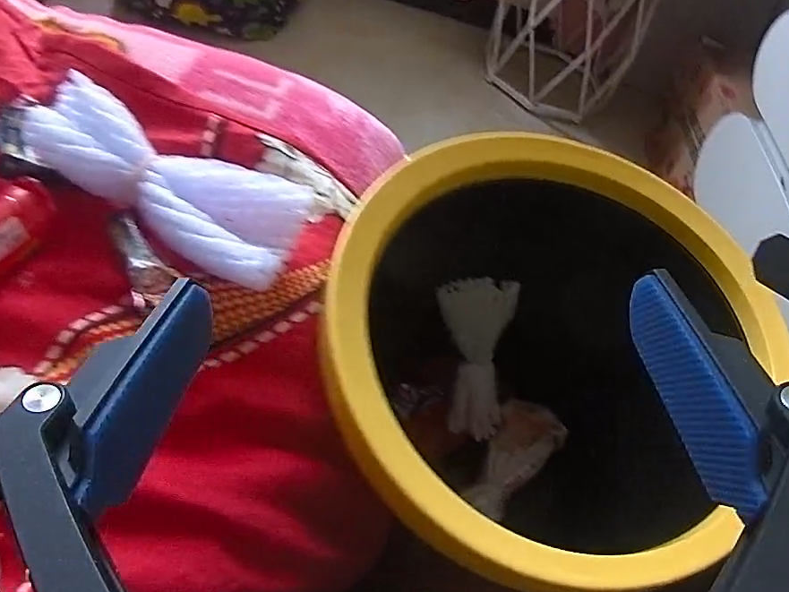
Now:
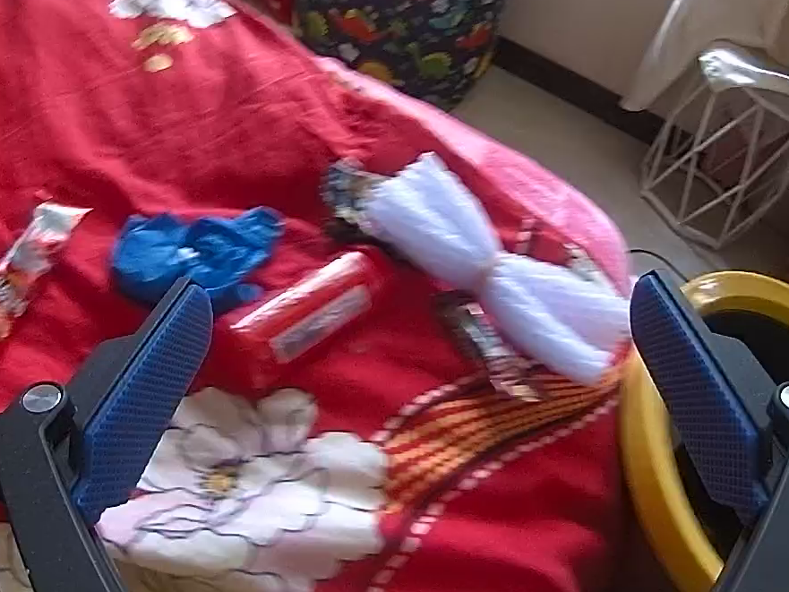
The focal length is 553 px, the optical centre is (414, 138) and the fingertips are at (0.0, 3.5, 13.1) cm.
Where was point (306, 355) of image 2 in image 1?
out of view
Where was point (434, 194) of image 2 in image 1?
[82, 110]
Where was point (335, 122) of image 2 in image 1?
[29, 65]
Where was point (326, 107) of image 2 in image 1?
[23, 54]
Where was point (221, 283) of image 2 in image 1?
out of view
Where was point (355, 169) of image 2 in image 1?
[28, 105]
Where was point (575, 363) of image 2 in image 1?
[231, 264]
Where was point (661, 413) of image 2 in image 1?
[356, 309]
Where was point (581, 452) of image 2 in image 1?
[269, 368]
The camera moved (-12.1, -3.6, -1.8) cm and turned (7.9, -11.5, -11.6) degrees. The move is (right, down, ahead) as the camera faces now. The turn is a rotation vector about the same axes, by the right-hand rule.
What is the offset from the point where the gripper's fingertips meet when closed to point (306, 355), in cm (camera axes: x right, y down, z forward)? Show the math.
In image 1: out of view, so can't triangulate
Estimated depth ~ 22.5 cm
Right of the camera ~ -4.7 cm
Down from the camera ~ 9.5 cm
Offset = (right, down, depth) - fingertips = (-4.7, 9.5, 22.5) - (0.0, 3.5, 13.1) = (-4.7, 6.0, 9.4) cm
Is that point where the fingertips would close? no
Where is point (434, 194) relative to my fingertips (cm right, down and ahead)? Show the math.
In image 1: (82, 110)
Lens distortion: too large to triangulate
Estimated depth ~ 28.6 cm
Right of the camera = (x - centre x) * depth / focal length = (434 - 414) * 28.6 / 553 = 1.0 cm
Down from the camera = (y - centre y) * depth / focal length = (194 - 138) * 28.6 / 553 = 2.9 cm
Offset = (right, down, depth) - fingertips = (1.0, 2.9, 28.6) - (0.0, 3.5, 13.1) = (1.0, -0.6, 15.5) cm
Is that point where the fingertips would close? no
